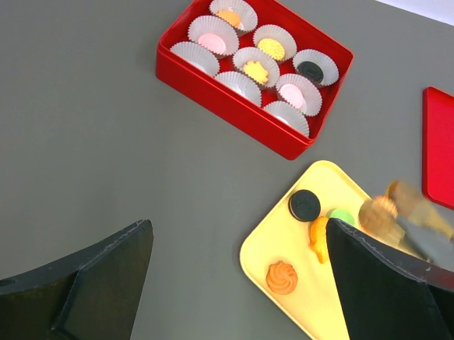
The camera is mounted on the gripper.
If rows were numbered upward starting from the bottom edge, which of the pink cookie located at (209, 40) or the black cookie located at (304, 205) would be in a lower-numbered row?
Answer: the black cookie
If this photo were mirrored left-to-right, would the pink cookie located at (209, 40) then appear to the left of the black cookie located at (304, 205)?
Answer: no
If the black cookie located at (304, 205) stays put and the pink cookie located at (209, 40) is nudged so they separate, which way is the pink cookie located at (209, 40) nudged, right or left, as the camera sees it?
Answer: left
